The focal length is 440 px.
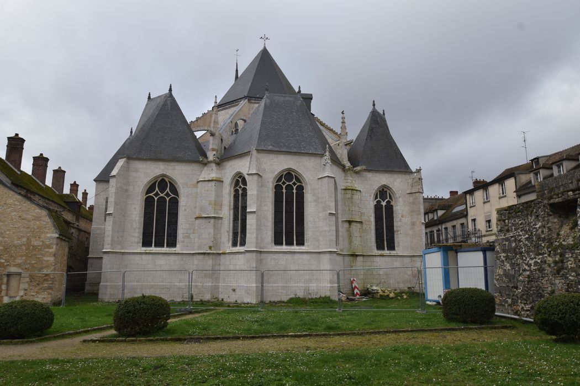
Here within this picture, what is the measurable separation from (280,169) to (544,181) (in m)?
12.8

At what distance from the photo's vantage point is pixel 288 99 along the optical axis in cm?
2489

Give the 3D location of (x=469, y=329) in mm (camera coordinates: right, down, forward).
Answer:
(4568, 3484, 11203)

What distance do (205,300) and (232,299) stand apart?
57.9 inches

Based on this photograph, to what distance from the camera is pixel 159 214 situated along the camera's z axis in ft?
75.6

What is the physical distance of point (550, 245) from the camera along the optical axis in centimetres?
1113

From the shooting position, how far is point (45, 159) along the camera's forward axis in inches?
1407

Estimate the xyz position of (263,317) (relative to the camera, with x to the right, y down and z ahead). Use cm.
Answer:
(-82, 389, 1366)

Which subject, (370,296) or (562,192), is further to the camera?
(370,296)

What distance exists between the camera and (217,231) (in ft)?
72.7

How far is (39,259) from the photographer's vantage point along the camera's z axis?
18594mm

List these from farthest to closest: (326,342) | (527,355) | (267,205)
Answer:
(267,205)
(326,342)
(527,355)

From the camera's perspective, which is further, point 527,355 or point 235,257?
point 235,257

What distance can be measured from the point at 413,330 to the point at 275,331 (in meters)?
3.51

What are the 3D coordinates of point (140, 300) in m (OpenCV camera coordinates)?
(-3.71, 2.66, 10.87)

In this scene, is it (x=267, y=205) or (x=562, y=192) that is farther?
(x=267, y=205)

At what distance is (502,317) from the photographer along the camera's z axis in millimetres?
12602

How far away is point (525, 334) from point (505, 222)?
3.94m

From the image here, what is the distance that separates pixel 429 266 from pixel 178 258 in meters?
12.1

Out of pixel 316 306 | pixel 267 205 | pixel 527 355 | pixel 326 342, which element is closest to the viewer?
pixel 527 355

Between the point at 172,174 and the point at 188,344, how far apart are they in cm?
1466

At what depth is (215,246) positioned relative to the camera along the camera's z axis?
22.0 m

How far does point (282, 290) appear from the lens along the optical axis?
68.6 ft
